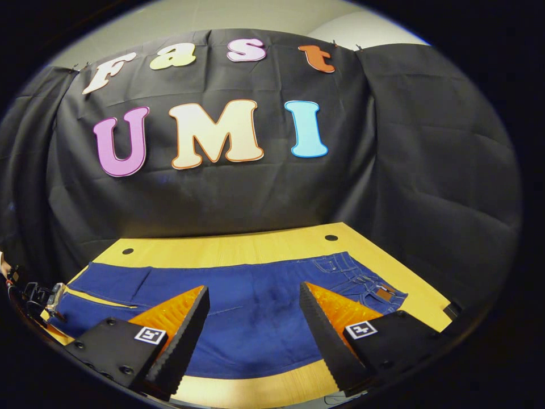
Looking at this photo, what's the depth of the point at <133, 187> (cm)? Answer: About 62.5 cm
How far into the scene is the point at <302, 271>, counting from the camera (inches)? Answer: About 18.6 in
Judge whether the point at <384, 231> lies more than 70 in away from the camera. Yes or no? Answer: No
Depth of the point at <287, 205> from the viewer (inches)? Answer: About 32.9 in
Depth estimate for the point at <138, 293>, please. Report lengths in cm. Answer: About 33.2 cm
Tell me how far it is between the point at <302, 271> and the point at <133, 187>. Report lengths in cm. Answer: About 76.8 cm
